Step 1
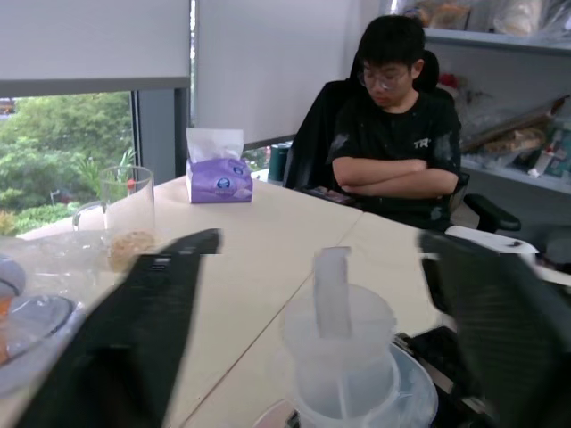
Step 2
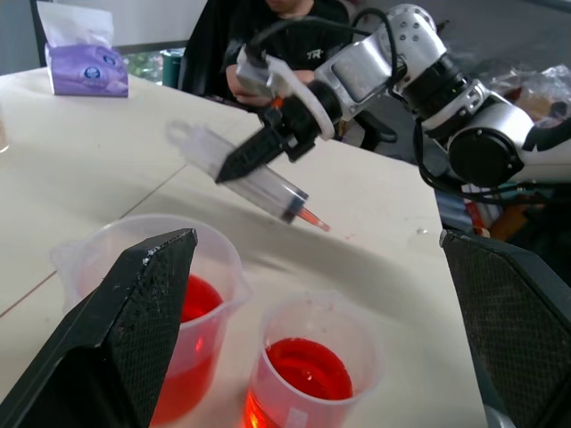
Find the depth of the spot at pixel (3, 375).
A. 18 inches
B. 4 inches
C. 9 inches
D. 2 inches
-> C
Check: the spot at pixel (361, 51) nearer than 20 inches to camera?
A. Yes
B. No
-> A
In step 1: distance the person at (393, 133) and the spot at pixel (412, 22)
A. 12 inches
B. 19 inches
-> A
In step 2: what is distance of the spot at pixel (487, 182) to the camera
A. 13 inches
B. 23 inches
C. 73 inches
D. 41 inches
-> A
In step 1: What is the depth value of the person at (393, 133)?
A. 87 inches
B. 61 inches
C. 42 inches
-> C
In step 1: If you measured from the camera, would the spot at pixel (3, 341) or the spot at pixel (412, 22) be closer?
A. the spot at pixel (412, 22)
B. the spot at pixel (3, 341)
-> B
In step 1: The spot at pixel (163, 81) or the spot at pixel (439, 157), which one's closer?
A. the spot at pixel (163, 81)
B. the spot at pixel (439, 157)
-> A
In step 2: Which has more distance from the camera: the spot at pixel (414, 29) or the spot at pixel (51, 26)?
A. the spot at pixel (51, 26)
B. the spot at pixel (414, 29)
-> A
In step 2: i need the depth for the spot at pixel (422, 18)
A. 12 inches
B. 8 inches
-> A
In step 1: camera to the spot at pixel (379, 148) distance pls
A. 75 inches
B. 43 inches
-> B
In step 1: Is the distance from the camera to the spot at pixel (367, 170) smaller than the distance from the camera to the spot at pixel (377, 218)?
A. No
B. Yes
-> A
